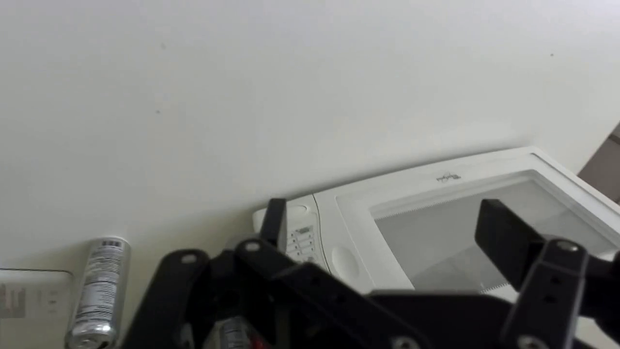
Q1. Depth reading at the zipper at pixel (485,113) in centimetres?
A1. No zipper in view, so I can't say.

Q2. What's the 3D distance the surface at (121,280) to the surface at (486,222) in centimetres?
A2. Straight-line distance, the surface at (121,280) to the surface at (486,222): 49.7 centimetres.

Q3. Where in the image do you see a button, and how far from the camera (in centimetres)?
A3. (296,211), 53.8 centimetres

